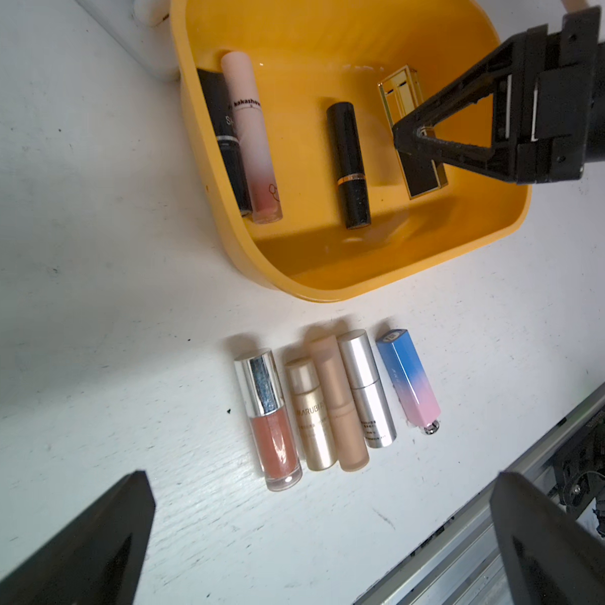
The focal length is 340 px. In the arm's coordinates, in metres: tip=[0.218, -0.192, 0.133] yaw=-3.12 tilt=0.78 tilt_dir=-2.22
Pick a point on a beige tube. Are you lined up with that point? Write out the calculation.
Beige tube: pixel (324, 351)
Spot straight below the gripper: (225, 411)
Offset right in the image ~ 0.059 m
Offset up in the image ~ 0.033 m
Image right, in the arm's axes = (cos(yaw), sin(yaw)) = (cos(-3.12), sin(-3.12)) = (-1.000, -0.022)
Image up, in the arm's axes = (-sin(yaw), cos(yaw)) = (0.022, -1.000)
Move = offset right * image right + offset up * image up = 0.059 * (-1.000, -0.022) + 0.033 * (0.022, -1.000) = (-0.058, -0.034) m
Goal = tip + move = (0.218, -0.192) + (-0.058, -0.034) = (0.160, -0.226) m
Distance to move = sqrt((-0.058)**2 + (-0.034)**2) = 0.067 m
Lined up (within 0.02 m)? 0.067 >= 0.02, so no
